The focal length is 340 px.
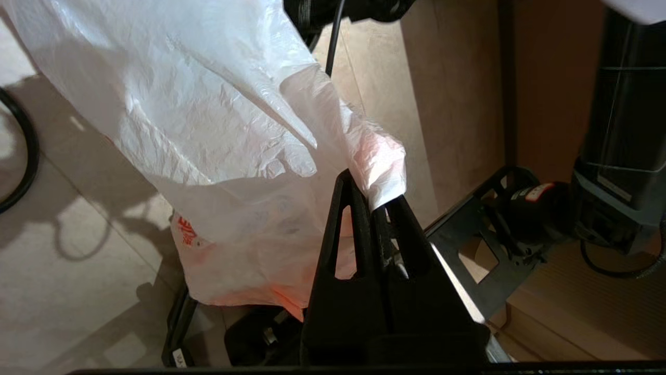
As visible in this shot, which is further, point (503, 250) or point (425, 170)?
point (425, 170)

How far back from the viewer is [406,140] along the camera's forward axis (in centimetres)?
102.9

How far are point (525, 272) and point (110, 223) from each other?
29.38 inches

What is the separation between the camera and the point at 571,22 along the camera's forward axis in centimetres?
91.1

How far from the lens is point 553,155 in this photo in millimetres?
1200

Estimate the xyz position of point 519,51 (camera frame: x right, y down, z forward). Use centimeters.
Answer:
(60.8, -45.5, 109.2)

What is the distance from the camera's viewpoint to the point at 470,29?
1.031 meters

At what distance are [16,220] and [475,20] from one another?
122.6 centimetres

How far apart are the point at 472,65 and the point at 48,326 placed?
1.283 meters

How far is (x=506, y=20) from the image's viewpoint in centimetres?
105.9

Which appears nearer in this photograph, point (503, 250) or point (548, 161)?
point (503, 250)

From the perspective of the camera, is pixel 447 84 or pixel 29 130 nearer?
pixel 29 130

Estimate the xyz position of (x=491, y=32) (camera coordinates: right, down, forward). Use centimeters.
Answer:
(51.9, -51.8, 109.0)

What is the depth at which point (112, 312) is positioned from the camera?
710 mm

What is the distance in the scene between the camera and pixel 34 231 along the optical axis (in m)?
0.597

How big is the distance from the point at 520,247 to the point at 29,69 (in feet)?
2.630

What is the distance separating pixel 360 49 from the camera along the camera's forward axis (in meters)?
0.843
